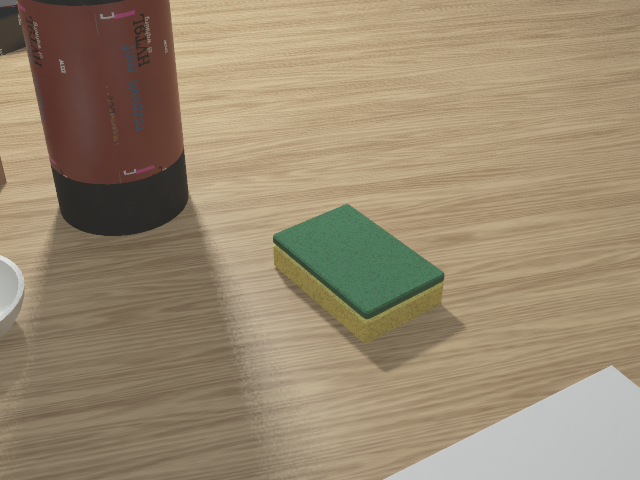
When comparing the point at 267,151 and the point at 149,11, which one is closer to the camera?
the point at 149,11

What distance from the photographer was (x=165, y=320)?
49.3 cm

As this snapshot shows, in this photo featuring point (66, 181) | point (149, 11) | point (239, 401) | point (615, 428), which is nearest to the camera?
point (615, 428)

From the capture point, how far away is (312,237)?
51.8 centimetres

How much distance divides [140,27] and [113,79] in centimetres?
3.4

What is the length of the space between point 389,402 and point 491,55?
1.486ft

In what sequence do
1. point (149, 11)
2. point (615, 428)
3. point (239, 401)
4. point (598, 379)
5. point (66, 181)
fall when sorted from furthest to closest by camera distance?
point (66, 181)
point (149, 11)
point (239, 401)
point (598, 379)
point (615, 428)

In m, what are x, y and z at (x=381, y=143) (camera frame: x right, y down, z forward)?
(0.047, -0.074, 0.661)

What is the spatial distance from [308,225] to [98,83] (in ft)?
0.491

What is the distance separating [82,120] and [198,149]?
0.150 m

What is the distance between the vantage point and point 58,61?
490 millimetres

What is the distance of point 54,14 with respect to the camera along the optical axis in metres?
0.473

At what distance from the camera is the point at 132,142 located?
52.4 cm

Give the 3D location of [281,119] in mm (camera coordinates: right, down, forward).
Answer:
(-31, -97, 691)

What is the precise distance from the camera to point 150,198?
55.2 cm

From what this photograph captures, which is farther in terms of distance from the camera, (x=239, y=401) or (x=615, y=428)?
(x=239, y=401)

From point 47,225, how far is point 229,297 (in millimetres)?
147

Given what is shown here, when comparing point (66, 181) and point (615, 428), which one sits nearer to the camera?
point (615, 428)

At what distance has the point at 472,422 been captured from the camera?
43.1 centimetres

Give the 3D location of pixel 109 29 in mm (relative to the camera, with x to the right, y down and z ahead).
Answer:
(-118, -118, 480)

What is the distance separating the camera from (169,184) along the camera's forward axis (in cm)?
56.0

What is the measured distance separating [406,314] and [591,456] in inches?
6.83

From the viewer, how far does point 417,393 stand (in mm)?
447
